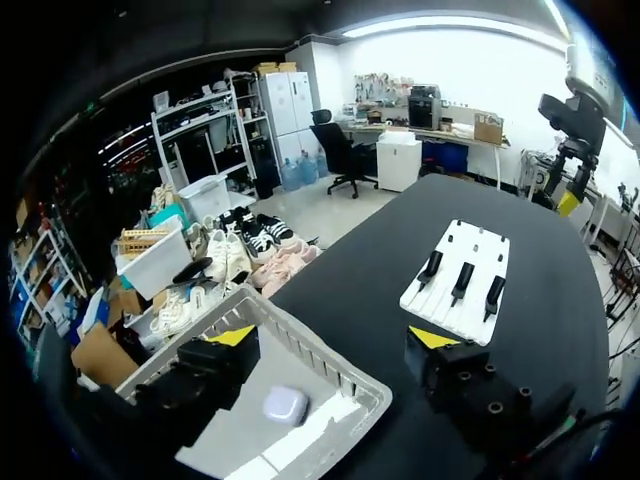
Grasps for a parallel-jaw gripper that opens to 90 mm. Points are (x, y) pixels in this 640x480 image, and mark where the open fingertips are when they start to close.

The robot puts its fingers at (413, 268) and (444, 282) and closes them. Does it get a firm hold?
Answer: Yes

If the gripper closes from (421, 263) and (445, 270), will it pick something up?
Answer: Yes

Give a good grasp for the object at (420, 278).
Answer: [[418, 270], [439, 280]]

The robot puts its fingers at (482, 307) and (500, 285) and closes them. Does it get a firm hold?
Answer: No

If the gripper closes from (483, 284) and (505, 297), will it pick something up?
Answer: Yes

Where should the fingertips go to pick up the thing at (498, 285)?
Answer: [[479, 297], [501, 308]]

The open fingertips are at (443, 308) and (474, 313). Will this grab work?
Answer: No

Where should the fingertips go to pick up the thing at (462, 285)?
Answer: [[448, 284], [471, 293]]

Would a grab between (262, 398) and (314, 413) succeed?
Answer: Yes

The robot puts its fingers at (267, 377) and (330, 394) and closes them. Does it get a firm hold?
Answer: No

